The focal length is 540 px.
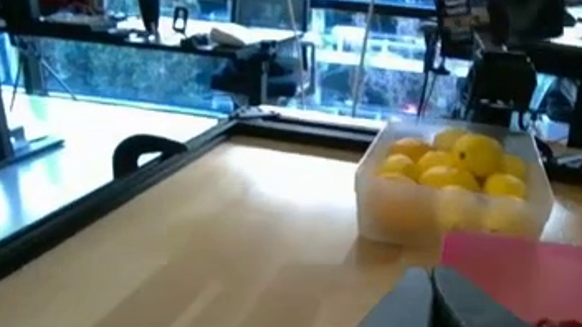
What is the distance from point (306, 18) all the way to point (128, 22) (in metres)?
1.315

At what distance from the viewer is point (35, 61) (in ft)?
13.489

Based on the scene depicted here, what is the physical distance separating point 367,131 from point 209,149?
23.6 centimetres

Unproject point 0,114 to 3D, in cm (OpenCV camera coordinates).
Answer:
(-147.6, -24.3, 306.7)

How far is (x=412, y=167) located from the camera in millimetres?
586

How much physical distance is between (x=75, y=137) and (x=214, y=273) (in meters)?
3.353

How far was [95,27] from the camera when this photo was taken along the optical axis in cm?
228.2

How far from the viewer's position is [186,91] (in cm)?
394.4

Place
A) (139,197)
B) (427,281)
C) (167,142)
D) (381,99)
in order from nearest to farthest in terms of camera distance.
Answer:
1. (427,281)
2. (139,197)
3. (167,142)
4. (381,99)

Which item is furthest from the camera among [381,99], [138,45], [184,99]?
[184,99]

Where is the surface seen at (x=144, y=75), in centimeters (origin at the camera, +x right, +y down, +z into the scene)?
(-98.9, -60.5, 397.2)

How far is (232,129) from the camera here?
80.6 centimetres

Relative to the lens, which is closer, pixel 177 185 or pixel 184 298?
pixel 184 298

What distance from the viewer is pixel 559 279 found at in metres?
0.373

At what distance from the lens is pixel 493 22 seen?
0.518m

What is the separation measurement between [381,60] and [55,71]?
90.87 inches

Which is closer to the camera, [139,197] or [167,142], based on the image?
[139,197]

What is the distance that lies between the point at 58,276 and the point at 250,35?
2.004 m

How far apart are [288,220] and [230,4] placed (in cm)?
319.1

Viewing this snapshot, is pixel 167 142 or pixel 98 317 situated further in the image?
pixel 167 142

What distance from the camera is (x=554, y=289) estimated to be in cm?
37.6

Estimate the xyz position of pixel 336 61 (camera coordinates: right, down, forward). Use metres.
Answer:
(0.301, -0.651, 3.494)

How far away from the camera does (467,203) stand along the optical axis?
0.470 m
